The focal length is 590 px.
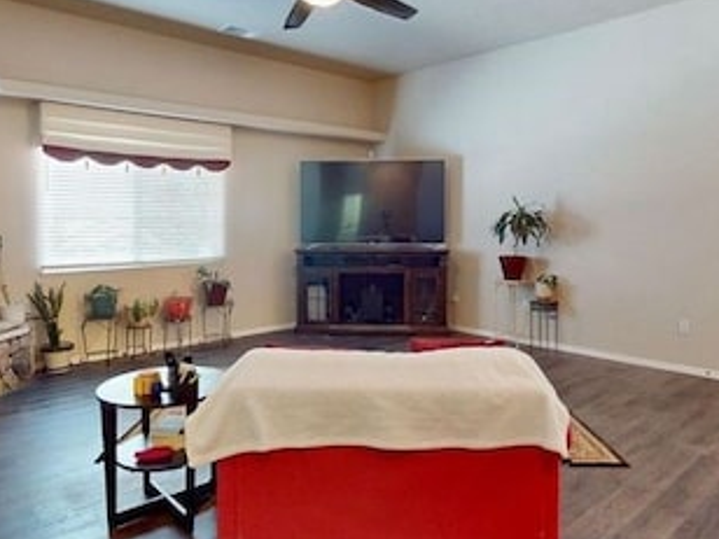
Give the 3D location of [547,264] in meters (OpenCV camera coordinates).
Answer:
(1.90, -0.07, 6.04)

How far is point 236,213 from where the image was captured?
6549 mm

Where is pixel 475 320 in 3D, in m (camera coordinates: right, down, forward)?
(1.30, 0.55, 6.80)

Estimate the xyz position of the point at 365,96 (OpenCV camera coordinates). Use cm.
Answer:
(6, -231, 762)

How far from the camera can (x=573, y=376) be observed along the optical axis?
5039 millimetres

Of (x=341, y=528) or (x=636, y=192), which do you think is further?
(x=636, y=192)

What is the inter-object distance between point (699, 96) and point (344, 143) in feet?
13.2

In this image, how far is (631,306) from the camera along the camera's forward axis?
546 centimetres

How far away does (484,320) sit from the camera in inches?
264

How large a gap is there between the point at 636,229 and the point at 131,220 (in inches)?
188

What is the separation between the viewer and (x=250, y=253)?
6701 mm

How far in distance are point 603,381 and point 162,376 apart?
140 inches

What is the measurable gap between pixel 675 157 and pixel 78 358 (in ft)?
18.3

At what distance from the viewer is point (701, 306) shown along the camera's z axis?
5.05 m

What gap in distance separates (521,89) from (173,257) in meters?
4.04

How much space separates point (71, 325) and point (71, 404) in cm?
134

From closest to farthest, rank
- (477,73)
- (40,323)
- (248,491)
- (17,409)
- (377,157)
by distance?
(248,491) → (17,409) → (40,323) → (477,73) → (377,157)

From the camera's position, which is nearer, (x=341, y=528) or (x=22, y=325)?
(x=341, y=528)

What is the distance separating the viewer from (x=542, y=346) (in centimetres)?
611

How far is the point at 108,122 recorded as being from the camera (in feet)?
17.5

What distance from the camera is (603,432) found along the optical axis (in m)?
3.80

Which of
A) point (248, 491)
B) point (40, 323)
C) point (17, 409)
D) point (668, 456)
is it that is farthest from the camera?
point (40, 323)

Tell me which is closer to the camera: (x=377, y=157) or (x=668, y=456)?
(x=668, y=456)
